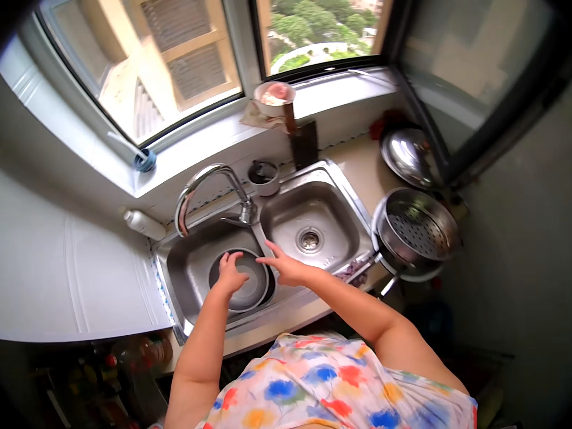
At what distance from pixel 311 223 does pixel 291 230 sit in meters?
0.085

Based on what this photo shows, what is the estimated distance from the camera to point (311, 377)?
253 millimetres

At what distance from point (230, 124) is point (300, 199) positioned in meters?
0.345

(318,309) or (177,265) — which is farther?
(177,265)

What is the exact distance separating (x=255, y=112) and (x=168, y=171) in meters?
0.323

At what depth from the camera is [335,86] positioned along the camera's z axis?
68.6cm

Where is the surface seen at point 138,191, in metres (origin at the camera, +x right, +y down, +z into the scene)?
(-0.470, -0.078, 0.581)

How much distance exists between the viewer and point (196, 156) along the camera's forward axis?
1.981 ft

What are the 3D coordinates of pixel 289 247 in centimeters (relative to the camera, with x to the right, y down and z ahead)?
(1.4, 12.8, 85.6)

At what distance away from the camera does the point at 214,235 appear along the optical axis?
2.957 feet

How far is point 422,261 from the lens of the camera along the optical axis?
0.542 meters

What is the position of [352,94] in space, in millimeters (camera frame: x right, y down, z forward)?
(227, -416, 652)

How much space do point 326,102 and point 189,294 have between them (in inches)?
35.94

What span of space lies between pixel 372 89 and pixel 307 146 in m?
0.336

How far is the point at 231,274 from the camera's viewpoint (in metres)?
0.512

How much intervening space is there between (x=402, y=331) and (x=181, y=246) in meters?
0.914

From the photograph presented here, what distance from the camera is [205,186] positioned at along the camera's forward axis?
2.582 feet

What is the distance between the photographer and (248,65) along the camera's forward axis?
0.511 meters

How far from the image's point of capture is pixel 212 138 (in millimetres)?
622

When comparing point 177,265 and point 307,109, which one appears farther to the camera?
point 177,265
